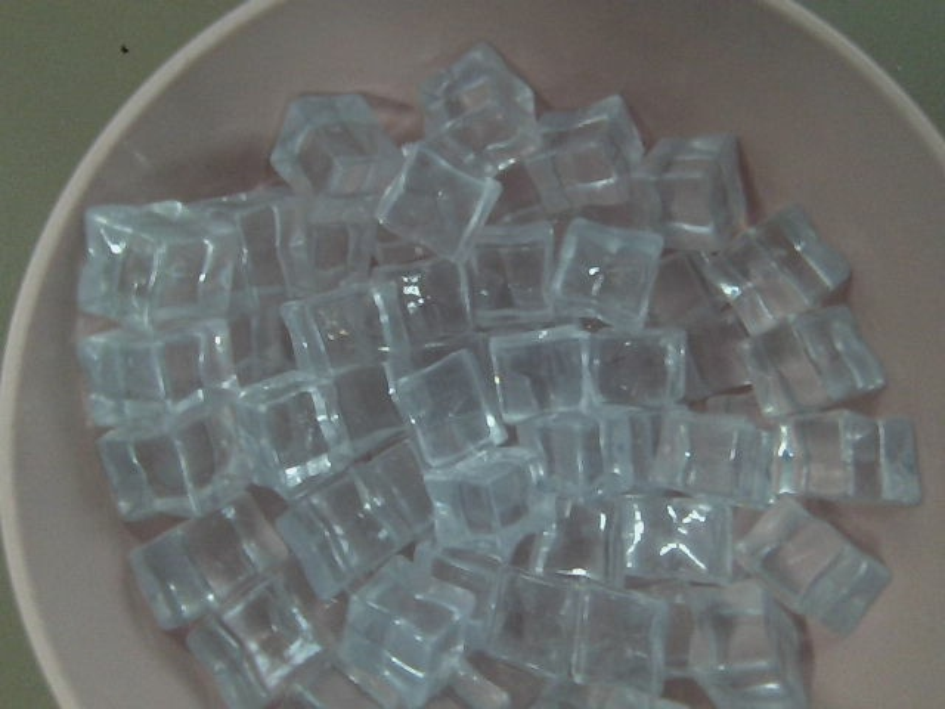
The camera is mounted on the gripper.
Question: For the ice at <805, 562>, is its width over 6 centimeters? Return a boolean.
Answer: false

